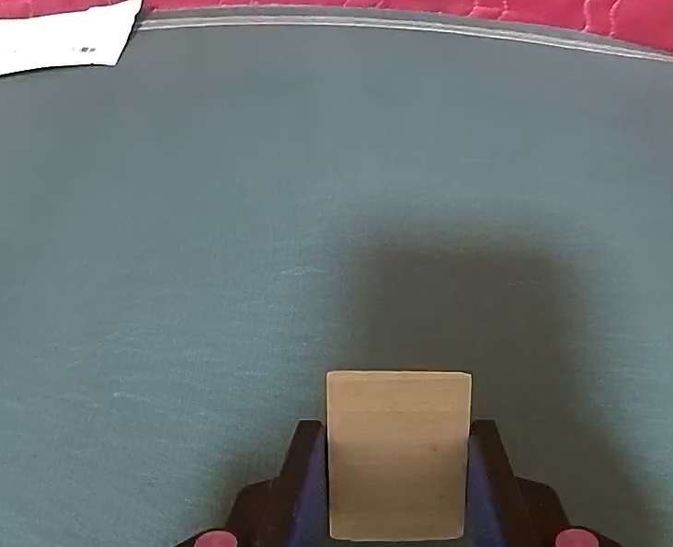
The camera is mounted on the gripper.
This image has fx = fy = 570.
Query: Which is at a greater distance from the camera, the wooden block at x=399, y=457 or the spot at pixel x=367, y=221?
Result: the spot at pixel x=367, y=221
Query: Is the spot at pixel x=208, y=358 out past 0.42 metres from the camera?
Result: no
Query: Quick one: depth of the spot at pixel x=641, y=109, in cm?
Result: around 31.8 centimetres
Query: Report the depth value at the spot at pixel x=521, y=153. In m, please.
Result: around 0.267 metres
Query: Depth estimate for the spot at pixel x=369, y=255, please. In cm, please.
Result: around 21.0 centimetres
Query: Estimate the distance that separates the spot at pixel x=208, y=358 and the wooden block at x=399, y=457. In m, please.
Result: around 0.082 metres
